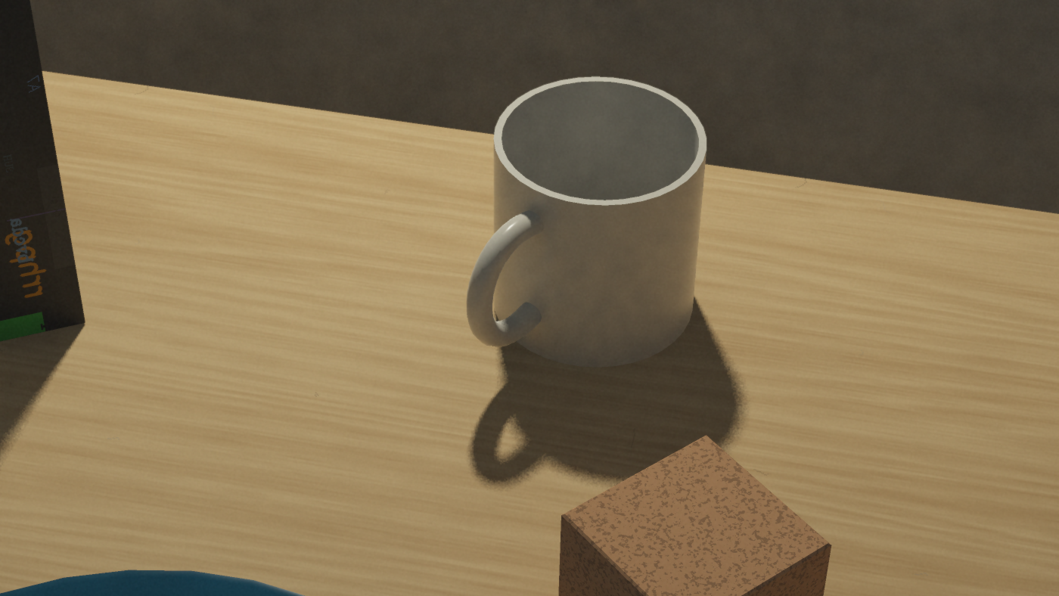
Can you tell if the spot at pixel (661, 245) is more than 200 cm away from the camera?
Answer:
no
How much greater is the camera distance to the spot at pixel (248, 49) than to the mug at (591, 250), in centimeters? No need to be exact.
Answer:
51 cm
Give the 3D distance separating the mug at (591, 250) and the spot at pixel (858, 251). Measure in centimeters. No need to be exact.
Answer:
15 cm
Range to the spot at pixel (883, 552), in centimeters? No need to be exact.
Answer:
75 cm
Distance of the spot at pixel (450, 462) from camera < 30 cm?
Answer:
no
The spot at pixel (858, 251) is less than 160 cm from camera, true?
Answer:
yes
Depth estimate for the spot at pixel (627, 158), please. Measure in centimeters. No need to be exact.
Answer:
85 cm
Looking at this photo, what's the depth of the spot at pixel (665, 283), in centimeters? No need to be exact.
Answer:
81 cm
